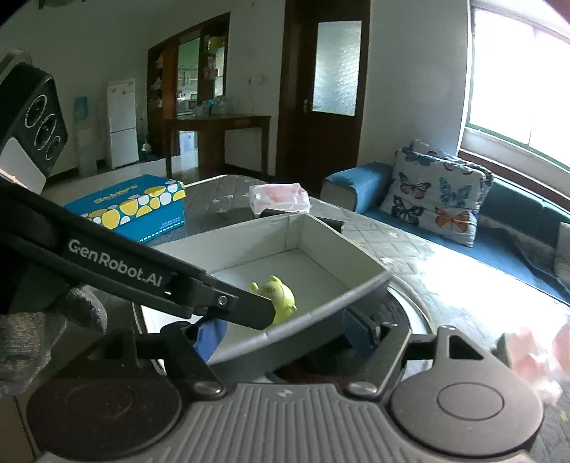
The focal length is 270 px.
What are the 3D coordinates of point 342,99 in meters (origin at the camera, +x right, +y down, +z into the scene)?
(0.549, -1.401, 2.178)

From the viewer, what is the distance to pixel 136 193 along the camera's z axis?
43.0cm

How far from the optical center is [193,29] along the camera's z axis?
2.536 metres

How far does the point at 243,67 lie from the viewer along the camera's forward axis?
2.318m

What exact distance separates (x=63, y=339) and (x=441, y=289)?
0.578 m

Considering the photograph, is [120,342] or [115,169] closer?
[120,342]

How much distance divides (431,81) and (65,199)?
400.4 centimetres

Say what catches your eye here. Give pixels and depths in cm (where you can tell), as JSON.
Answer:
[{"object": "blue dotted carton", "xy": [131, 206], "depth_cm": 40.0}, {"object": "blue sofa", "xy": [516, 242]}]

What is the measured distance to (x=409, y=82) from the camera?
1.495 meters

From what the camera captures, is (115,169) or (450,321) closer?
(450,321)

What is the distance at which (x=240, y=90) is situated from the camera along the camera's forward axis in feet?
8.052

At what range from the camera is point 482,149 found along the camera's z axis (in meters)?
1.742

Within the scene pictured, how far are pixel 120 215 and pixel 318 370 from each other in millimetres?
384

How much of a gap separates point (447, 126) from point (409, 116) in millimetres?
292

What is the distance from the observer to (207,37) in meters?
2.501

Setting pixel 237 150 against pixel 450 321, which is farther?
pixel 237 150

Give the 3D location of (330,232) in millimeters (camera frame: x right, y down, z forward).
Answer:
(69, -25, 394)

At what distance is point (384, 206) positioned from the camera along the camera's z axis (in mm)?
1496
